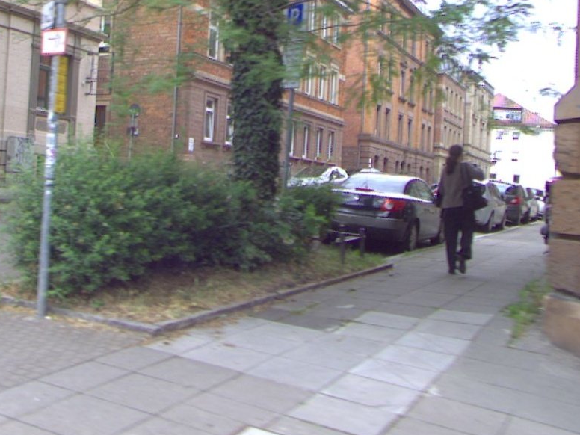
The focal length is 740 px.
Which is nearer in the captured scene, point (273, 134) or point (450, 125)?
point (273, 134)

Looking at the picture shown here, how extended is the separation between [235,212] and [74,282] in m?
2.80

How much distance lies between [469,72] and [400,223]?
17.5ft

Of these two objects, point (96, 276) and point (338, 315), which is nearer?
point (96, 276)

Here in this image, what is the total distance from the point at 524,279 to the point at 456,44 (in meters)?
3.55

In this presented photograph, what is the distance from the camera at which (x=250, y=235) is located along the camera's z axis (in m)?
7.98

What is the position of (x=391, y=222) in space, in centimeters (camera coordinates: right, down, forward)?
(169, 7, 1322)

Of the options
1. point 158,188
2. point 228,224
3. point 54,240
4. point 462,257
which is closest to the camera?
point 54,240

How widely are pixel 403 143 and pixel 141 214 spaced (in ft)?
175

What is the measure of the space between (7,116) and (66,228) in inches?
624

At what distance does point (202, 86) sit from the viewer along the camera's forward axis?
29.8 metres

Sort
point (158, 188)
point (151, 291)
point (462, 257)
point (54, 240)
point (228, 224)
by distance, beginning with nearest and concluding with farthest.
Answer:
1. point (54, 240)
2. point (158, 188)
3. point (151, 291)
4. point (228, 224)
5. point (462, 257)

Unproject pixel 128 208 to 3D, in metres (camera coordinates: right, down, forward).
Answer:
(-1.32, -0.07, 5.87)

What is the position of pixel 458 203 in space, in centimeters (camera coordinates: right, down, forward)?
(217, -19, 1020)

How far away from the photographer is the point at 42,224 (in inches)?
226

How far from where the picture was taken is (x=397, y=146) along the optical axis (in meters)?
55.9

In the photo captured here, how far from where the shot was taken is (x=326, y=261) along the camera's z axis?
9.17 metres

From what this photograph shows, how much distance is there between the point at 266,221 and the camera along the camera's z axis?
8558mm

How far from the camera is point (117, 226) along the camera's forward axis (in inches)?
228

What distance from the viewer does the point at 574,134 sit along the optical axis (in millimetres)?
6109

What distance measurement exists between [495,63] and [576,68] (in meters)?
2.55

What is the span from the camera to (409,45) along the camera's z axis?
20.0ft

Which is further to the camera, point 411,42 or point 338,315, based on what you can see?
point 338,315
